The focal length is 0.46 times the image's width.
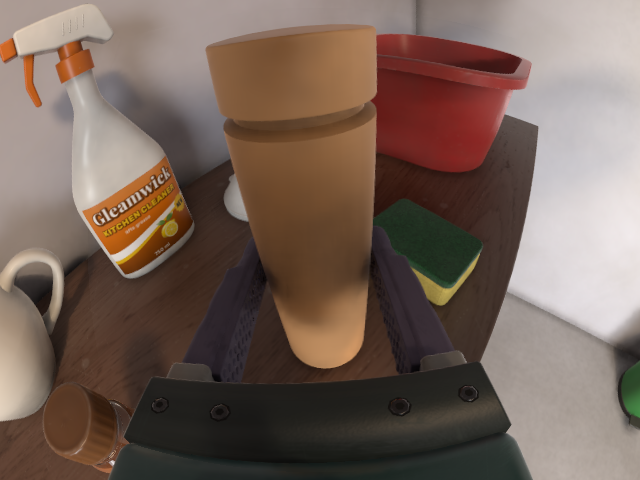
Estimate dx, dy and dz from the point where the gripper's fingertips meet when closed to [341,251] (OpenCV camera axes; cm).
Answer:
(1.0, 0.2, -5.9)

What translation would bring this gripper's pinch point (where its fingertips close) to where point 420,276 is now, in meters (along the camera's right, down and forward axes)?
(0.082, 0.027, 0.058)

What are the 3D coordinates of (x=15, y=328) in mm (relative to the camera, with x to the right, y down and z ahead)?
(-248, 72, 141)

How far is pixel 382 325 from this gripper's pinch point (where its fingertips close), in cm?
9.8

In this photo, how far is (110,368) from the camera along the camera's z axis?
0.200 metres

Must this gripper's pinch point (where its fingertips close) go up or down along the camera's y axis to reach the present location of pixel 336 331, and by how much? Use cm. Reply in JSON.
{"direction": "down", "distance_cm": 4.6}

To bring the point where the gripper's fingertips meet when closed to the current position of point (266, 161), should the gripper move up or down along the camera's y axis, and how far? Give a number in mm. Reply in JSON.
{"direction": "up", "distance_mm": 25}

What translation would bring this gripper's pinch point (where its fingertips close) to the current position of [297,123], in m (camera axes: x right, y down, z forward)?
(-0.005, -0.034, -0.092)

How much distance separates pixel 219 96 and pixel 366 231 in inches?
2.85

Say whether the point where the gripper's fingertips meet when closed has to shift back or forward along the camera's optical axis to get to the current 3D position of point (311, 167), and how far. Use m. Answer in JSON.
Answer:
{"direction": "back", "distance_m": 0.086}

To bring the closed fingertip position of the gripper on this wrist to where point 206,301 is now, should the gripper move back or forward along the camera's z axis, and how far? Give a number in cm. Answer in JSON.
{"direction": "forward", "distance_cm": 8.2}

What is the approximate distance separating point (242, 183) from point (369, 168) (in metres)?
0.043

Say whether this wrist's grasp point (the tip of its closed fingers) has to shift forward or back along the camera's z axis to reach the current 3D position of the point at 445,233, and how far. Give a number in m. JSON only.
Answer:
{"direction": "forward", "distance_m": 0.075}

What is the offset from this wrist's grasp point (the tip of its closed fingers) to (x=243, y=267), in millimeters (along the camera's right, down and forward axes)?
(-33, 10, -39)

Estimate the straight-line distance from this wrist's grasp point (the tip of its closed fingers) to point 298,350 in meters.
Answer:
0.068

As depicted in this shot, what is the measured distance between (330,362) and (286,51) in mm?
169

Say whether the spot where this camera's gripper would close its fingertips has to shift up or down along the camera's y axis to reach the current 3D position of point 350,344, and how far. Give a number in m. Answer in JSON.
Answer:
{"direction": "down", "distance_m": 0.060}

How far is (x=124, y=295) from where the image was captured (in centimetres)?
25.9

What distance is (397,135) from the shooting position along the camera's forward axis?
36.9 cm

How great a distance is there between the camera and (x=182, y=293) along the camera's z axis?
0.258 metres
